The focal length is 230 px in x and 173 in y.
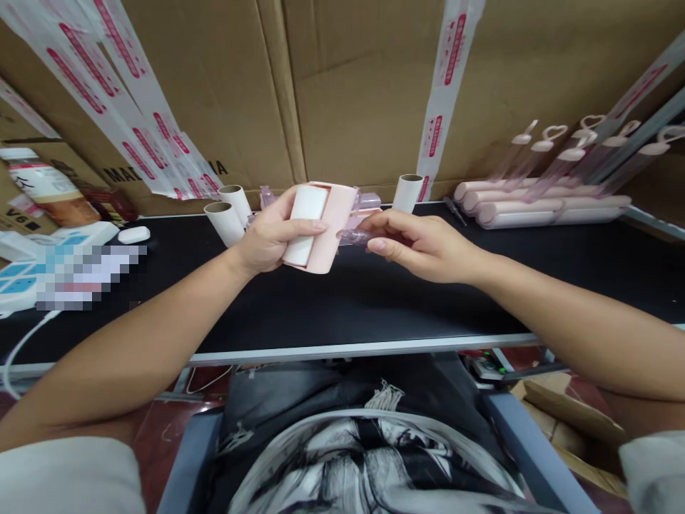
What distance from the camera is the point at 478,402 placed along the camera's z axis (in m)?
0.426

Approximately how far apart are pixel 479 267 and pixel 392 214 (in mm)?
102

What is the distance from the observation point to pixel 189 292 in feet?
0.689

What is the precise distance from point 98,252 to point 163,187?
200mm

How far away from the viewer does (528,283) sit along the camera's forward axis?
0.748 feet

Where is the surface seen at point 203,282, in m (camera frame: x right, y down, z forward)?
(-0.139, 0.033, 0.214)

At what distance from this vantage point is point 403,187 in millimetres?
428

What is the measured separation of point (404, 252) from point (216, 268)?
0.187 m

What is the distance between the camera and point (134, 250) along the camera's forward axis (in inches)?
13.98

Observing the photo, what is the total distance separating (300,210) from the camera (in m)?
0.217

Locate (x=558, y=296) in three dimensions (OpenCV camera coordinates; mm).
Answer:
(197, 48, 229)

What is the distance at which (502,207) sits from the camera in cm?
41.5

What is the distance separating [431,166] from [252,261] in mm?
442

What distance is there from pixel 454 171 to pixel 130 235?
66.0 centimetres

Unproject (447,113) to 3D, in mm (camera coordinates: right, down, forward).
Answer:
(173, -315, 392)

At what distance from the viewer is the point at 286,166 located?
0.422m

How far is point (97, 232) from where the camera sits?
0.386 metres
